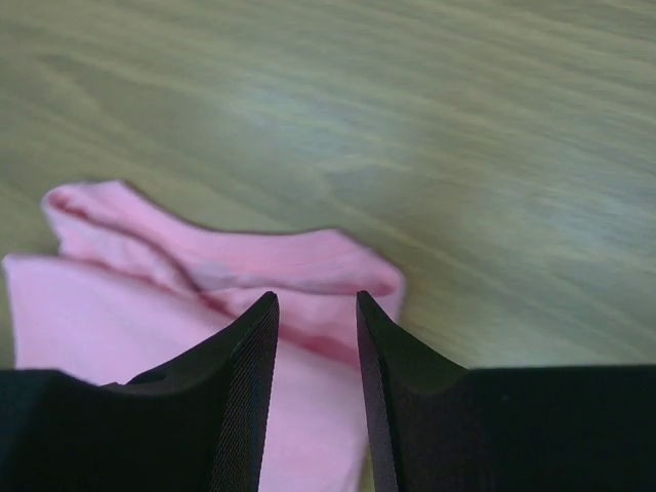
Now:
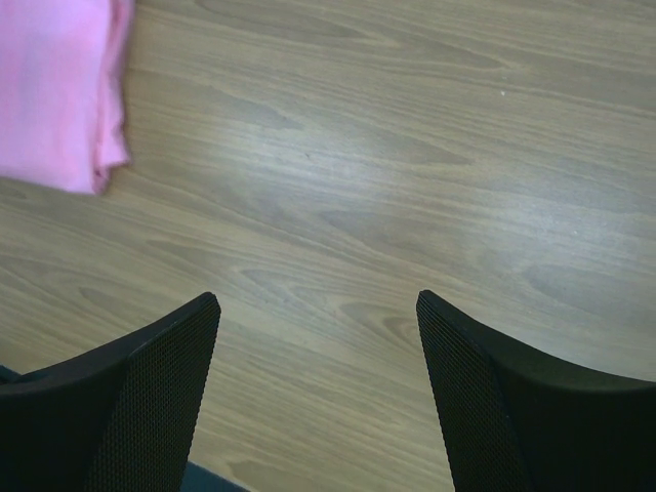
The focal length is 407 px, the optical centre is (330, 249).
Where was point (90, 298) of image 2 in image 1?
out of view
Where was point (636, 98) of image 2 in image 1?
out of view
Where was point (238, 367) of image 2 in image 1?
out of view
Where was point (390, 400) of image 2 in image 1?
out of view
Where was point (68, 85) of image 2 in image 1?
out of view
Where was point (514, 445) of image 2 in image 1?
on the gripper
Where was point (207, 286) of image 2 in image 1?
out of view
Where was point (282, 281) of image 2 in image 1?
out of view
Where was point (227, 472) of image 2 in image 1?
out of view
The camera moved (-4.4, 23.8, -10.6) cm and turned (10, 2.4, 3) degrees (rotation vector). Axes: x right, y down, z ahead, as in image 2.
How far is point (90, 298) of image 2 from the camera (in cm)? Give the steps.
Match in image 1: out of view, so can't triangulate
Depth ≈ 38.4 cm
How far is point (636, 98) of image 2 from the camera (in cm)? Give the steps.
Match in image 1: out of view, so can't triangulate
Depth ≈ 27.2 cm
